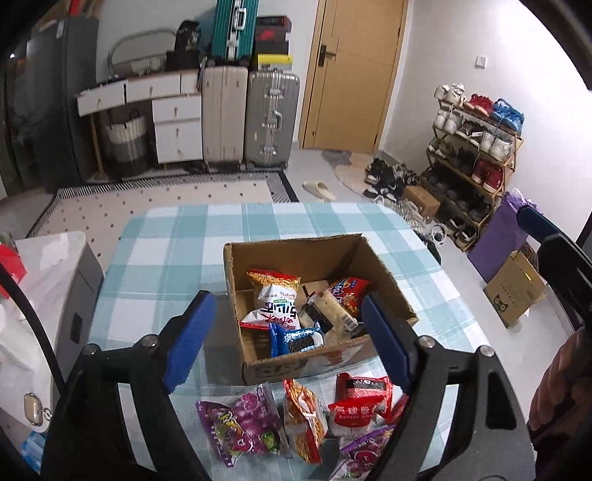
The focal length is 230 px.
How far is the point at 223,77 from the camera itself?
1.37m

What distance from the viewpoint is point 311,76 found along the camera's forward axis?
2.00 m

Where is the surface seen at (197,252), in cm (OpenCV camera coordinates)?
(-22.6, 2.9, 49.8)

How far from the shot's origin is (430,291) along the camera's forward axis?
51.0cm

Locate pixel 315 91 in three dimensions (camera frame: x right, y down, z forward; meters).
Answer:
(0.223, -1.618, 2.137)

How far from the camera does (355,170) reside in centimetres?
246.4

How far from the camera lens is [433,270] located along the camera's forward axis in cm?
57.1

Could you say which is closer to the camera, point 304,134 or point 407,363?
point 407,363

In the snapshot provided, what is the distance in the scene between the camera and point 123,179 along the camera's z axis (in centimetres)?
165.9

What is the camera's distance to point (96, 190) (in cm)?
155.8

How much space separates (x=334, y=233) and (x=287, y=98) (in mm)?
1503

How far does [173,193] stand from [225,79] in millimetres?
1001

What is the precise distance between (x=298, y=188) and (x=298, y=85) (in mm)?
897

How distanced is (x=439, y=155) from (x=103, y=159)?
3172 mm

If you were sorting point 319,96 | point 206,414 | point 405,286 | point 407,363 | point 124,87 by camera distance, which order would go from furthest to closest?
1. point 319,96
2. point 124,87
3. point 405,286
4. point 206,414
5. point 407,363

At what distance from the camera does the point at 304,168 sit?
7.493 feet

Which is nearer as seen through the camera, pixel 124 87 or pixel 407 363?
pixel 407 363
